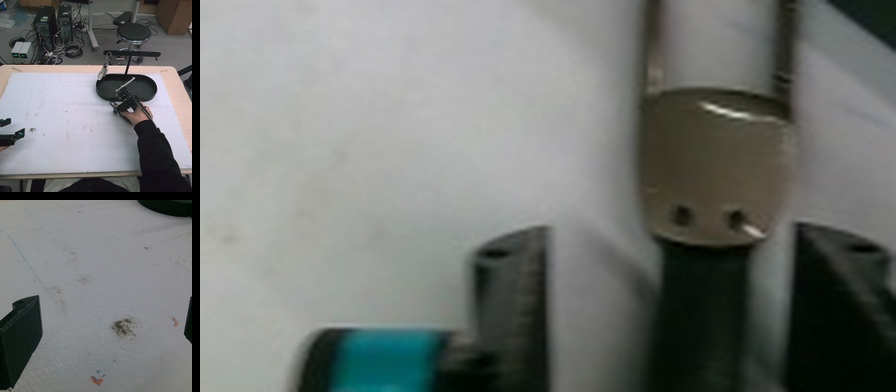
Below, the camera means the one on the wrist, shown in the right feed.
the spot at x=261, y=261 farther than the black strap located at x=702, y=337 by - 0.022 metres.
closest between the spot at x=758, y=96 and the spot at x=811, y=242 - The spot at x=811, y=242.
the black strap located at x=702, y=337 to the spot at x=758, y=96 straight line - 0.033 metres.
distance camera to the dull metal buckle located at x=717, y=160 - 0.104 metres.
range the spot at x=747, y=39 to the dull metal buckle located at x=717, y=160 - 0.021 metres.
